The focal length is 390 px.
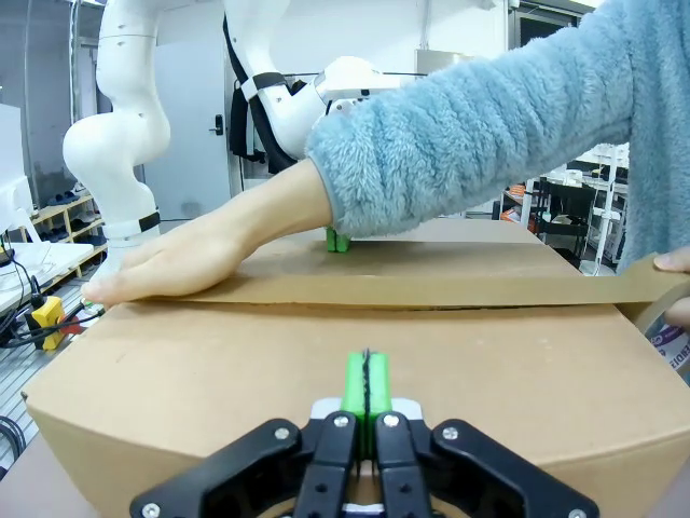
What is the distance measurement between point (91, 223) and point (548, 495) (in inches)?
116.30

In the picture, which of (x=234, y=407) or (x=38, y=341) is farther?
(x=38, y=341)

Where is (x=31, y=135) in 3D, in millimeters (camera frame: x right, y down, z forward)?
(-2453, -1086, 2347)

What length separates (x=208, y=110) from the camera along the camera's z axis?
3263mm

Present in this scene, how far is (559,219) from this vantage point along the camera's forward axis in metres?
2.42

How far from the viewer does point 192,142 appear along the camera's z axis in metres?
3.38

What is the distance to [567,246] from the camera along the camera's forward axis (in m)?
2.56

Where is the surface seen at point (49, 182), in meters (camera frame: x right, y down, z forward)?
(-2.392, -0.727, 2.605)

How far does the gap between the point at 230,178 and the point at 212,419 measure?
141.55 inches

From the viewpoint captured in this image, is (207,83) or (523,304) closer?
(523,304)

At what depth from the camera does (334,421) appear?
113mm

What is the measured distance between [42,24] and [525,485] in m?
3.98

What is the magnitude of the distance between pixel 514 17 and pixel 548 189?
5.771 ft

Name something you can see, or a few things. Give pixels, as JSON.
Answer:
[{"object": "tape roll", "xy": [671, 325]}]

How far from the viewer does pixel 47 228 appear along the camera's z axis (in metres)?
2.33

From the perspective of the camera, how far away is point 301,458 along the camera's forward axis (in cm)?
9.9

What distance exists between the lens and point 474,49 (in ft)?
9.41

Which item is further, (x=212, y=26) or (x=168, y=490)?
(x=212, y=26)
